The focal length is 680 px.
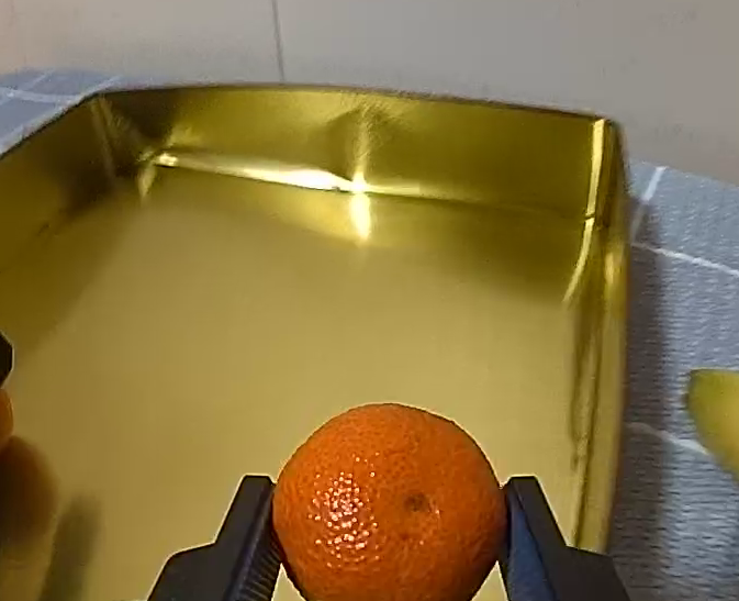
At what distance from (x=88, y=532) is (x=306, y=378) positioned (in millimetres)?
91

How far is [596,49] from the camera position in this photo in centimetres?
36.3

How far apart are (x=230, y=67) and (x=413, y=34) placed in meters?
0.175

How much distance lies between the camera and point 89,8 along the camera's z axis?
564 millimetres

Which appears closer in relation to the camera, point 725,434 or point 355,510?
point 355,510

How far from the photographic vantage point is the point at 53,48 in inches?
24.70

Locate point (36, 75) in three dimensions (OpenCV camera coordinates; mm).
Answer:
(-312, -211, 554)

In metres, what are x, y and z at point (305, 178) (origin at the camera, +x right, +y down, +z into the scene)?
(-0.032, -0.061, 0.334)

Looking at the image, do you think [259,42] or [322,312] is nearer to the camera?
[322,312]

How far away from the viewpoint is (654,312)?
248 mm

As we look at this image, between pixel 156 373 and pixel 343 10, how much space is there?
308 mm

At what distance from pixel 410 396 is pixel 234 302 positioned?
87 mm

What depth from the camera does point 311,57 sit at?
1.556ft

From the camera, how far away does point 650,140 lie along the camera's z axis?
375 mm

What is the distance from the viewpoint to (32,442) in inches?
8.45

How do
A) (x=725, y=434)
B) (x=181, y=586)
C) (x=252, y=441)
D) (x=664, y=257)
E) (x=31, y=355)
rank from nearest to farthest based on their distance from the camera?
(x=181, y=586) → (x=725, y=434) → (x=252, y=441) → (x=31, y=355) → (x=664, y=257)

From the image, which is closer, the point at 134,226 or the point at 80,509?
the point at 80,509

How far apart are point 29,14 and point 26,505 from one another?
2.042 feet

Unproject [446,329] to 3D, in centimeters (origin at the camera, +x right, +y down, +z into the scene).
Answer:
(2.8, 1.1, 24.7)

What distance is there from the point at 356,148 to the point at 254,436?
0.520ft

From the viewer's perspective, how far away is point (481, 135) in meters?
0.291

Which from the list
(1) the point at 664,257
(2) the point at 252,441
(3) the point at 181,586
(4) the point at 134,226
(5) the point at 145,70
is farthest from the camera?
(5) the point at 145,70

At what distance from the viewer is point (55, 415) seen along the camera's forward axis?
0.738 feet
